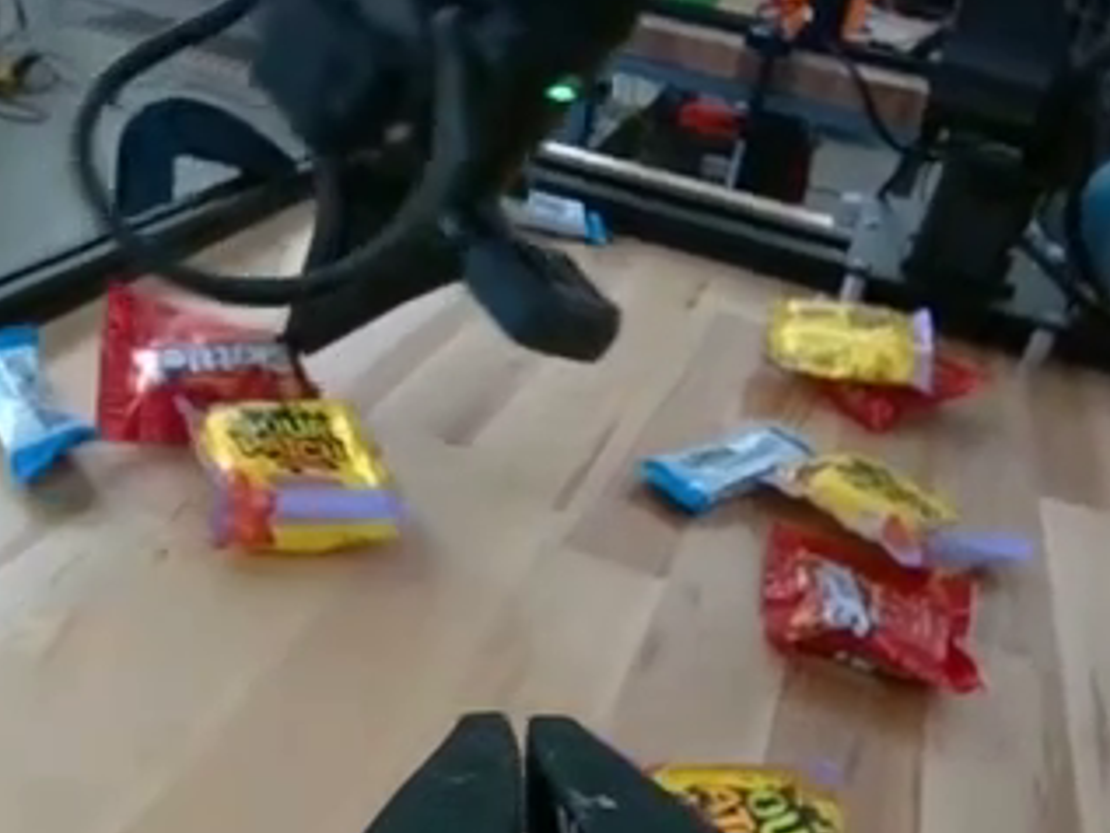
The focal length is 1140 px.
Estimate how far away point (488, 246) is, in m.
0.360
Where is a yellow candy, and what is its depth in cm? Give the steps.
Location: (288, 449)
Opposite edges: (217, 480), (388, 472)
Apparent size = sqrt((388 - 217)^2 + (480 - 472)^2) = 171 px
Physical size: about 5.6 cm
Depth = focal length * physical size / apparent size = 1140 * 5.6 / 171 = 37.3 cm
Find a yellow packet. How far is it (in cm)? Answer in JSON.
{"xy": [761, 806], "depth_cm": 26.4}
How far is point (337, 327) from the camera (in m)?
0.428
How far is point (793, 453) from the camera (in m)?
0.467
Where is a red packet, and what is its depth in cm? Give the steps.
Location: (187, 362)
Opposite edges: (103, 364), (299, 364)
Apparent size = 299 - 103 = 196 px
Physical size: about 7.1 cm
Depth = focal length * physical size / apparent size = 1140 * 7.1 / 196 = 41.3 cm
